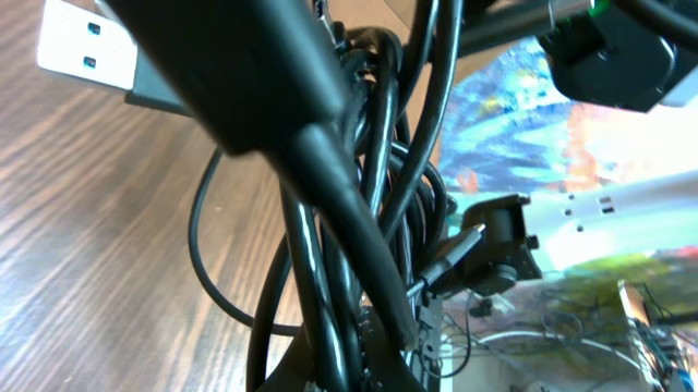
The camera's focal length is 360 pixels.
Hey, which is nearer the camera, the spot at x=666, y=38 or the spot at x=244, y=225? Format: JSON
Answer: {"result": "spot at x=666, y=38"}
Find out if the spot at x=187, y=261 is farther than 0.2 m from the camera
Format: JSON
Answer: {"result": true}
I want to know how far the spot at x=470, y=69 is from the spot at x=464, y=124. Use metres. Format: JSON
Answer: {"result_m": 0.155}
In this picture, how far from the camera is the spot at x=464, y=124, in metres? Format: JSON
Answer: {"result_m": 0.934}
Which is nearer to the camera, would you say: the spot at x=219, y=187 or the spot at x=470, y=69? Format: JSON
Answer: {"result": "spot at x=219, y=187"}
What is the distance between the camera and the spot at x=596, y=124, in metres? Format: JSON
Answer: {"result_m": 0.828}
